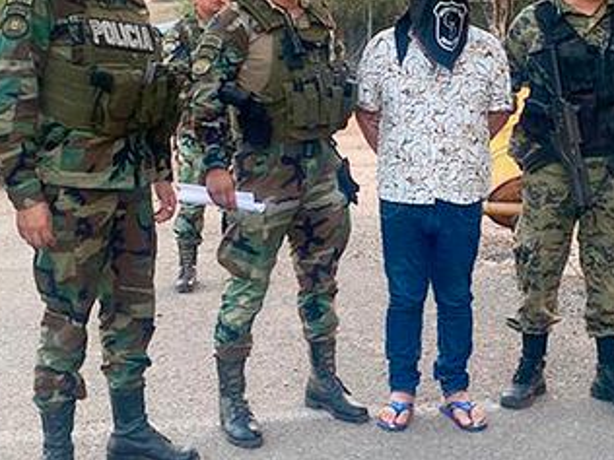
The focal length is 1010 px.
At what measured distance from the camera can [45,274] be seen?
3364mm

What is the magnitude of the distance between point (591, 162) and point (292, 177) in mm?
1180

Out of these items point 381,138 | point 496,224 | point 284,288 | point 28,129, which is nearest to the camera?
point 28,129

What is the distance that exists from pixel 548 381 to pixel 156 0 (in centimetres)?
2714

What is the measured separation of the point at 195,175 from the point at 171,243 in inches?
66.6

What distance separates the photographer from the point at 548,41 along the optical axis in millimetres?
3888

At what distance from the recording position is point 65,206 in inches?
130

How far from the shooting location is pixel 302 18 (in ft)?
12.2

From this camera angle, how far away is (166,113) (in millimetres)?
3406

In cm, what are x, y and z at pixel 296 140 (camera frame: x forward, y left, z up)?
(373, 4, 33)

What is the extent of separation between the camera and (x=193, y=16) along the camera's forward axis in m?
6.40

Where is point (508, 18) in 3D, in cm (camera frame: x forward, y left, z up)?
(1884, -385, 405)

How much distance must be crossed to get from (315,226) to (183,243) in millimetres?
2414

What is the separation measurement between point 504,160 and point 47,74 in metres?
4.28

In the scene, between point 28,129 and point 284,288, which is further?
point 284,288

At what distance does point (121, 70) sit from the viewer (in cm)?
328

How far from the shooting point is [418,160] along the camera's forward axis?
3674 mm

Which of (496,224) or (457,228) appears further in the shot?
(496,224)

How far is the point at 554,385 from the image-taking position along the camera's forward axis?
4.27 m

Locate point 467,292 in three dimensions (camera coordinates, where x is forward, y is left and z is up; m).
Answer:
(3.86, -0.62, -0.24)

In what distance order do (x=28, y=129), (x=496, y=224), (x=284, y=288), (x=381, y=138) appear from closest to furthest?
(x=28, y=129)
(x=381, y=138)
(x=284, y=288)
(x=496, y=224)

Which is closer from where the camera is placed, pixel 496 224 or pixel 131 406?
pixel 131 406

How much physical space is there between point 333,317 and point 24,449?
1.23 m
